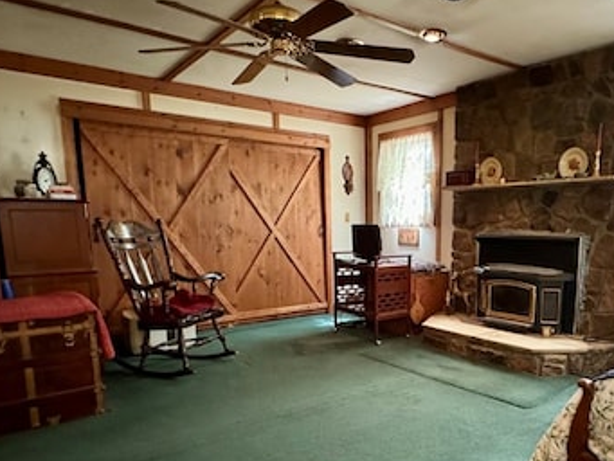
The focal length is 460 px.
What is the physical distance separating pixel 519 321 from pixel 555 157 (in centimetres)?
151

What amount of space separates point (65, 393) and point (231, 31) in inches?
107

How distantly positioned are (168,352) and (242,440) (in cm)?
191

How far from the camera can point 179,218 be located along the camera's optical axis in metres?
5.45

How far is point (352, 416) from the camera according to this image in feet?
9.04

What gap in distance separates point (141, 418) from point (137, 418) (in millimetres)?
22

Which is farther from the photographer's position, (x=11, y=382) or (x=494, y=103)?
(x=494, y=103)

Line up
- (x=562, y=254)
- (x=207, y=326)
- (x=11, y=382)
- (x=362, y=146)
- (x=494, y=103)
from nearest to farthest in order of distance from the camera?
(x=11, y=382)
(x=562, y=254)
(x=494, y=103)
(x=207, y=326)
(x=362, y=146)

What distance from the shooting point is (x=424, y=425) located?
2538mm

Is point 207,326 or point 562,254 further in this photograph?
point 207,326

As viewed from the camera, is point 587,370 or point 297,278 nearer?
point 587,370

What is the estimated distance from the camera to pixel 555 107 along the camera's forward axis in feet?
13.1

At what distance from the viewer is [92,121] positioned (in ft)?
16.5

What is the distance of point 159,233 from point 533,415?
3.41 m

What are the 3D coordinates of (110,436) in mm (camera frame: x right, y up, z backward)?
(-1089, -1191, -2778)

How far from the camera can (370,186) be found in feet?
21.5

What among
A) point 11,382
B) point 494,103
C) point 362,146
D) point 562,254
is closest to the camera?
point 11,382

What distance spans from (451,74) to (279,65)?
160cm

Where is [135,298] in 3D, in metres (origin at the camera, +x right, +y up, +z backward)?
(-1.32, -0.58, -4.07)

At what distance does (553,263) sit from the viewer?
3853mm

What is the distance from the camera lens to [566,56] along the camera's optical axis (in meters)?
3.91

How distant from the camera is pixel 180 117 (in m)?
5.45

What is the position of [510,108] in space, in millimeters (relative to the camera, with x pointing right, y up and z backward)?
(1975, 1166, -4412)
